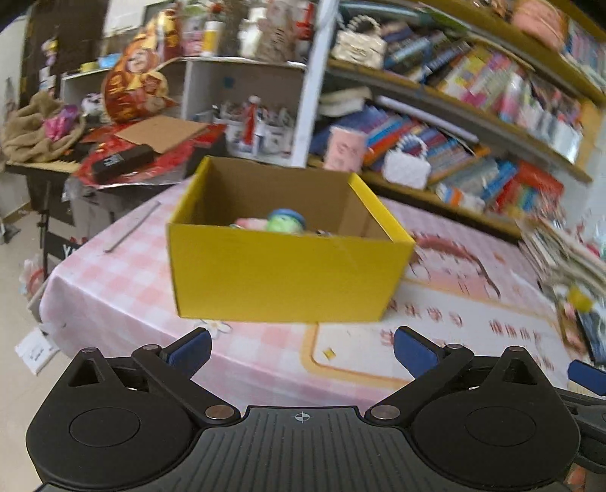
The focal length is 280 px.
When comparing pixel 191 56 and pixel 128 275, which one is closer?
pixel 128 275

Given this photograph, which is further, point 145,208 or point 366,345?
point 145,208

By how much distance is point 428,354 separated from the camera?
0.101 metres

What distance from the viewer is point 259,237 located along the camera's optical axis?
24.9 centimetres

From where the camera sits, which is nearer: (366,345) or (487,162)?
(366,345)

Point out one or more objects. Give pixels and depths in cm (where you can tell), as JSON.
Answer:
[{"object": "pink plush", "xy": [248, 223]}, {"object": "open yellow cardboard box", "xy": [288, 273], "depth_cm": 27.8}, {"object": "blue cap", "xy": [285, 213], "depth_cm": 30.6}, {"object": "pink checked tablecloth", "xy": [125, 280], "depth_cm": 32.1}, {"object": "grey strip", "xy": [133, 227], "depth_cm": 41.5}]

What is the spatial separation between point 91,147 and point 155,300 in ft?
2.315

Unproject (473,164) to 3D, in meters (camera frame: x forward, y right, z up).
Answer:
(0.723, 0.522, 0.302)

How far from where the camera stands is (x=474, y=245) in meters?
0.642

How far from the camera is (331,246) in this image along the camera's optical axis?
266mm

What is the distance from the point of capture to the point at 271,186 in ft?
1.463

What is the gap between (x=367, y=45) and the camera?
21.76 inches

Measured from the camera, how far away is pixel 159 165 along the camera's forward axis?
1.938 feet

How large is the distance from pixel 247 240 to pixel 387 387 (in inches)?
8.29

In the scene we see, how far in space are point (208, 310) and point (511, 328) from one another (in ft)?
1.581

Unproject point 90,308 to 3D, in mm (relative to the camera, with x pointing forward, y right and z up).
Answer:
(297, -287, -63)

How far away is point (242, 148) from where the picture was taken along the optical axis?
2.814 feet

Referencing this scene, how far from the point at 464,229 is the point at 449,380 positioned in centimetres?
77.6
